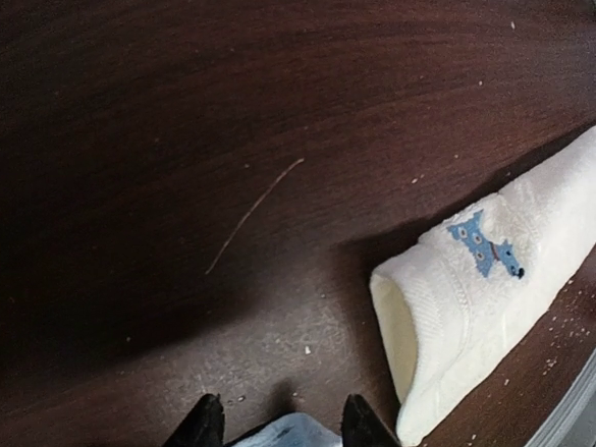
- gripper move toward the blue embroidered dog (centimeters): 9.9 right; 1.9 up; 6.7 forward
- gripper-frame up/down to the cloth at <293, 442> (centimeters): 4.8 down
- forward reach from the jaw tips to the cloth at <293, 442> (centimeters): 1.8
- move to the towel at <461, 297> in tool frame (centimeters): 7.5 right; 0.9 up; 4.4 forward
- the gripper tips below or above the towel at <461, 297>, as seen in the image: below
